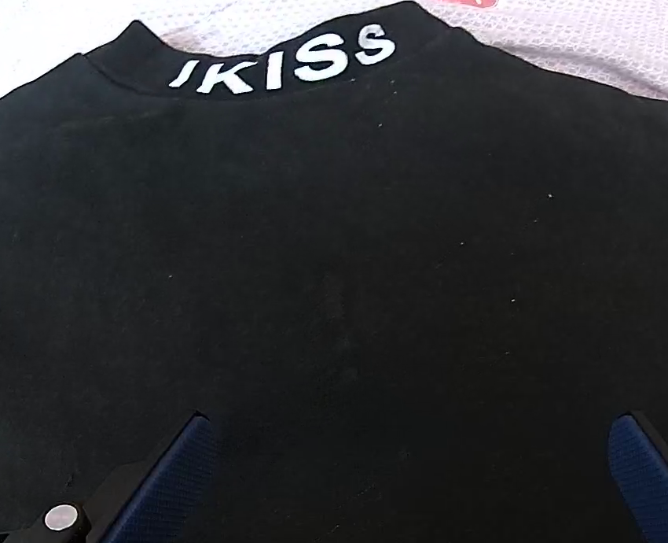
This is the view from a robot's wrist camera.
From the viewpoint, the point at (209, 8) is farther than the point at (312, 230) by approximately 8.9 centimetres.
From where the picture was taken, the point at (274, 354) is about 12.2 centimetres away.
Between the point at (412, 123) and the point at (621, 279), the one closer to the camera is the point at (621, 279).
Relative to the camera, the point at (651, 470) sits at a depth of 7.8 centimetres.
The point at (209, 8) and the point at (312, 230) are 17.1 centimetres apart.
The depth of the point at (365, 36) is 18.7 centimetres.
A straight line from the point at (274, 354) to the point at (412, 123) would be 9.4 centimetres long.
